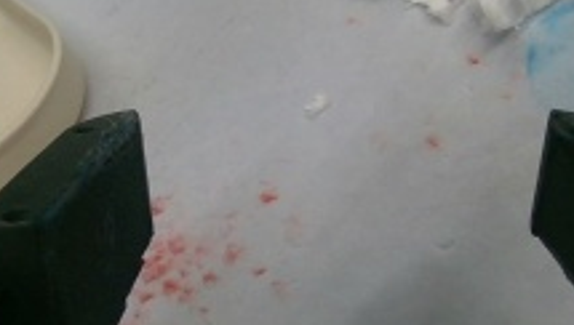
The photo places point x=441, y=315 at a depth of 12.5 cm.
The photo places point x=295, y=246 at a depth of 14.4 cm.
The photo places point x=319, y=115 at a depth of 16.5 cm.
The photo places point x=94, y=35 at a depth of 21.2 cm.
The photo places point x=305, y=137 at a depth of 16.2 cm.
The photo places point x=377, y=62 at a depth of 17.0 cm.
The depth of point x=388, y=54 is 17.1 cm.
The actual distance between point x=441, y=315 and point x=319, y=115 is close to 6.6 cm.
